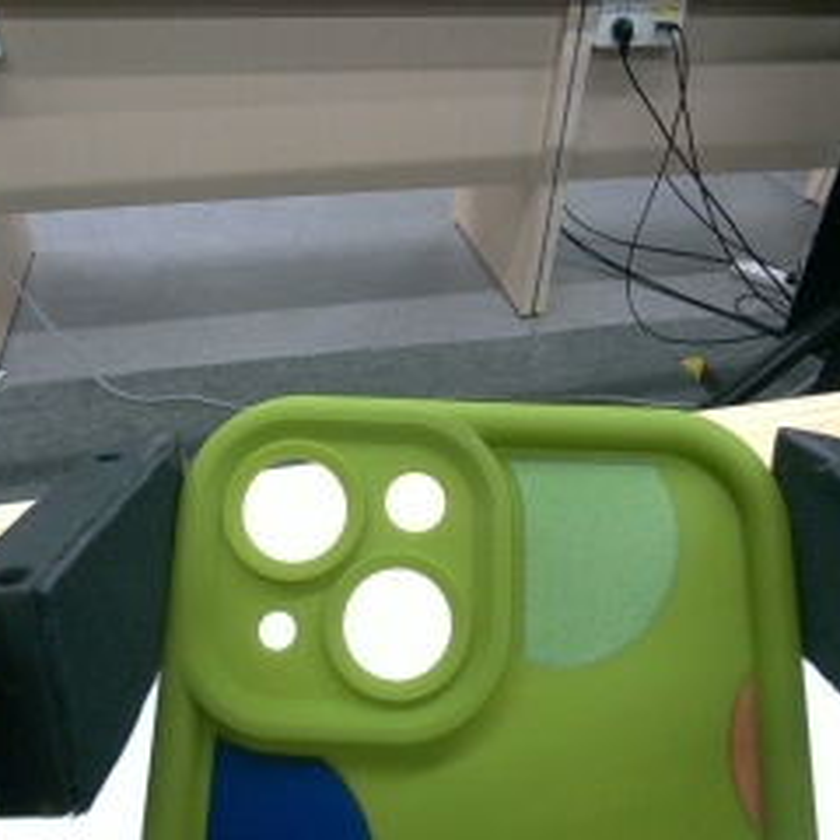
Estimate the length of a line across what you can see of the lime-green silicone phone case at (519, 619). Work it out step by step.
True span ≈ 7.3 cm
Edges: (168, 615), (795, 623)
Apparent span = √((795 − 168)² + (623 − 615)²) = 627 px
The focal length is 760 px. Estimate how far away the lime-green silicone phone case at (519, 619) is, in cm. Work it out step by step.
Depth = focal length × true span / apparent span = 760 × 7.3 / 627 = 8.8 cm
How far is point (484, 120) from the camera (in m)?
1.473
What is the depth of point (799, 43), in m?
1.467
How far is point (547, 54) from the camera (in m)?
1.412
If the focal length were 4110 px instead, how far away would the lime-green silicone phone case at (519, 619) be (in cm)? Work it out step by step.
Depth = focal length × true span / apparent span = 4110 × 7.3 / 627 = 47.9 cm
